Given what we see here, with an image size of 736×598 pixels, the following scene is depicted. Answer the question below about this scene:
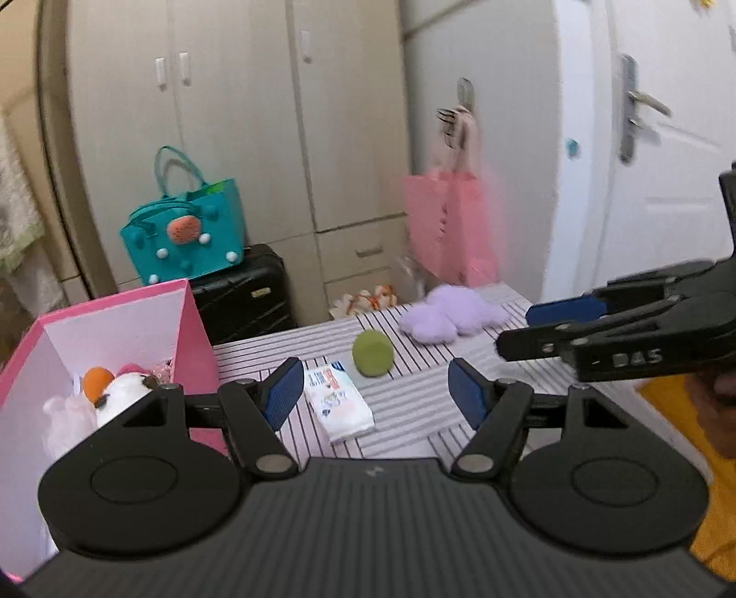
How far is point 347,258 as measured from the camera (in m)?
1.165

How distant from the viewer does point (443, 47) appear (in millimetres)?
748

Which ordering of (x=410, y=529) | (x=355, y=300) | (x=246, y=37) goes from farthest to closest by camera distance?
(x=355, y=300)
(x=246, y=37)
(x=410, y=529)

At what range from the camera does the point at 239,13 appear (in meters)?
0.686

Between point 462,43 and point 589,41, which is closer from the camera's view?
point 589,41

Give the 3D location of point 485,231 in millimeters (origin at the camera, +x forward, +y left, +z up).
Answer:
(741, -257, 118)

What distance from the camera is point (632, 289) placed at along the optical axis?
0.534 ft

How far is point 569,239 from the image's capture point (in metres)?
0.571

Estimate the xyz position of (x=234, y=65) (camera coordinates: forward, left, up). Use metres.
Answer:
(0.760, 0.381, 0.610)

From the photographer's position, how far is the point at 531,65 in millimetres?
476

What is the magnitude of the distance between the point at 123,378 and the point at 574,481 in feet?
0.931

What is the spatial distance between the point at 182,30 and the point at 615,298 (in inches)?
42.94

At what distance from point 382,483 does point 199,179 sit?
994mm

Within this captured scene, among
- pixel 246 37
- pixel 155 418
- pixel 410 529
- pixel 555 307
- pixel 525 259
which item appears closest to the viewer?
pixel 410 529

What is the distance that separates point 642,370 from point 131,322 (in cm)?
39.5

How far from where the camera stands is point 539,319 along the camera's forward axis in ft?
0.671

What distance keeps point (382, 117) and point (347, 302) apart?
64.2cm

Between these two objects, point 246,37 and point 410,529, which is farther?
point 246,37

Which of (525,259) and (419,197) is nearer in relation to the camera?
(525,259)

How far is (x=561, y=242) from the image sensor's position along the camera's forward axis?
0.570 meters

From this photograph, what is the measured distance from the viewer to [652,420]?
224 millimetres

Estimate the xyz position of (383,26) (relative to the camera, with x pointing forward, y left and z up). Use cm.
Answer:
(84.7, -3.8, 79.9)

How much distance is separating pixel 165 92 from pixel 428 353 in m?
0.946
